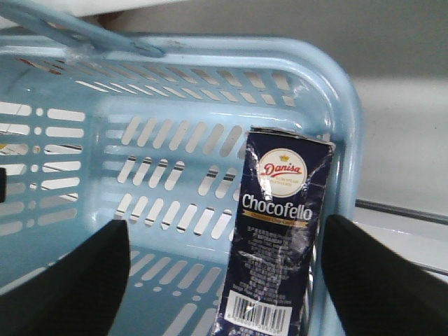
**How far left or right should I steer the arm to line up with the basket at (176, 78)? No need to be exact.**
3 centimeters to the left

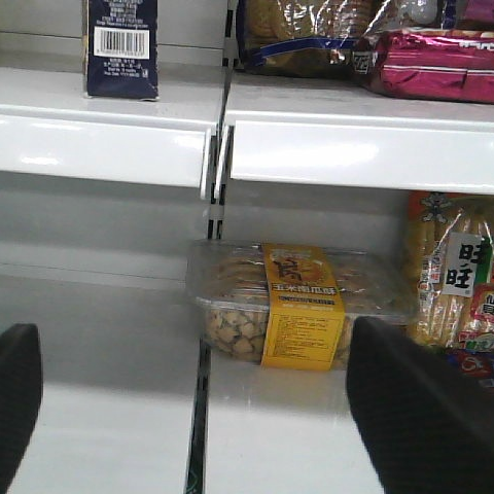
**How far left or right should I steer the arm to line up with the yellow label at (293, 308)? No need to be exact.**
10 centimeters to the right

